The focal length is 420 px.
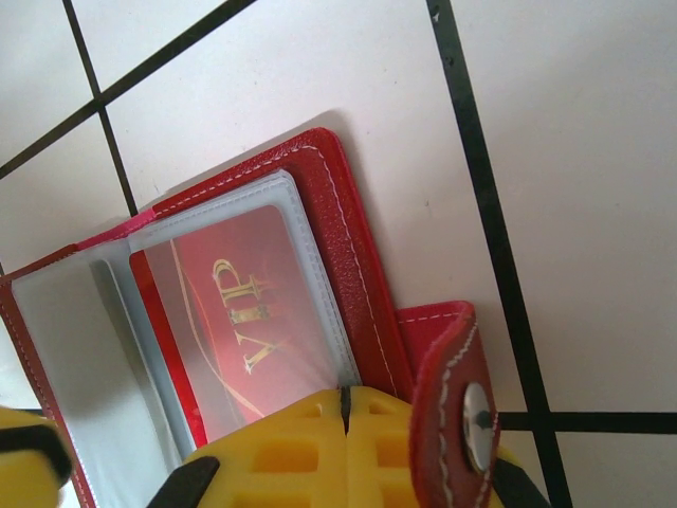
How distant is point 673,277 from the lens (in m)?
0.065

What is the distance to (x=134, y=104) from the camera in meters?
0.115

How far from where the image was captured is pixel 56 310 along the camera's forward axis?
0.142 metres

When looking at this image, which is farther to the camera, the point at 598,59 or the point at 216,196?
the point at 216,196

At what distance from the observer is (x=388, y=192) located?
0.085 meters

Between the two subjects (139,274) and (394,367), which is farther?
(139,274)

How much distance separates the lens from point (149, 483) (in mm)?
136

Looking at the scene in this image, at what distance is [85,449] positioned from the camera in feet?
0.499

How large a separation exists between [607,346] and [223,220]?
0.273 ft

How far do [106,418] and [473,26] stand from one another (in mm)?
156

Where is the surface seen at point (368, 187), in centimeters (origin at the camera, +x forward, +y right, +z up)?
(8.7, 0.6, 1.5)

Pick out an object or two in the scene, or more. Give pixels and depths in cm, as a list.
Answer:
- red VIP credit card [239, 316]: 10.3 cm
- card holder [359, 238]: 8.7 cm

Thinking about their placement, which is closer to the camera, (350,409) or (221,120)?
(350,409)

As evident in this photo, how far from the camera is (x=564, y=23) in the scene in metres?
0.065

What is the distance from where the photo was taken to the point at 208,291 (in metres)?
0.106

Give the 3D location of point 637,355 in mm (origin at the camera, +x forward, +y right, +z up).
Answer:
(69, 50, -16)

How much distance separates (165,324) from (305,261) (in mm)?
52

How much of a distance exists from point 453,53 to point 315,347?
6.6cm
